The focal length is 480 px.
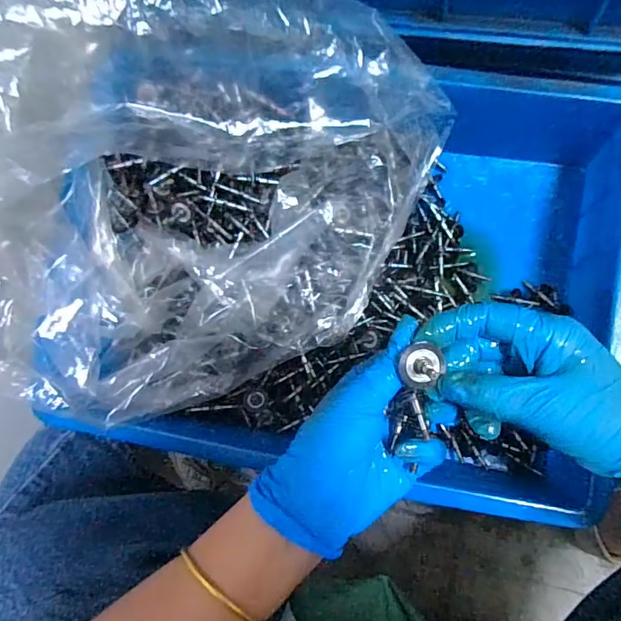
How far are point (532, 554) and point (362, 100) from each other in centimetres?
64.1

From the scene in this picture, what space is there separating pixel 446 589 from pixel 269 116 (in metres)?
0.652

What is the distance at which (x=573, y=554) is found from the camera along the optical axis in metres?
0.631

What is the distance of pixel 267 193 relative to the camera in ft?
1.554

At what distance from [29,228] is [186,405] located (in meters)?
0.200

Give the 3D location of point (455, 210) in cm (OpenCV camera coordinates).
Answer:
(15.5, -10.5, 50.9)

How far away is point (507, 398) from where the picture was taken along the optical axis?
225mm

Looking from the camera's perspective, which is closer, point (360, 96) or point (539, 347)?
point (539, 347)

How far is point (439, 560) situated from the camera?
0.669m

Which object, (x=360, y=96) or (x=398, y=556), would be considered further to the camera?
(x=398, y=556)

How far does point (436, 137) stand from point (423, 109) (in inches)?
1.65

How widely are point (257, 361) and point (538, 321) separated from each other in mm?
277

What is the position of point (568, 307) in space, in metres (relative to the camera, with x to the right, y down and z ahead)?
(0.250, -0.003, 0.447)

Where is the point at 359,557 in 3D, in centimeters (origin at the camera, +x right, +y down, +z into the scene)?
(7.1, 35.3, 66.2)

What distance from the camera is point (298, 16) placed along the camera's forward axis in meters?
0.349

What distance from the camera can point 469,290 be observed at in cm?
48.8

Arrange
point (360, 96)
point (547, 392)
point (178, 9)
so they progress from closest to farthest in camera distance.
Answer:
point (547, 392) → point (178, 9) → point (360, 96)

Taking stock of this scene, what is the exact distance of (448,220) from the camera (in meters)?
0.490

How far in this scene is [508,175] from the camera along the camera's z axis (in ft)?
1.616

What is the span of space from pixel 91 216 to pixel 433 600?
2.125 feet

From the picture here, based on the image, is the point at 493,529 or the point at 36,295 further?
the point at 493,529

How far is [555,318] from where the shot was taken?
0.233m

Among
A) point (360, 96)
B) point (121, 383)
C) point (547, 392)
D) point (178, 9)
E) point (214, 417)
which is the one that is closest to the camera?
point (547, 392)
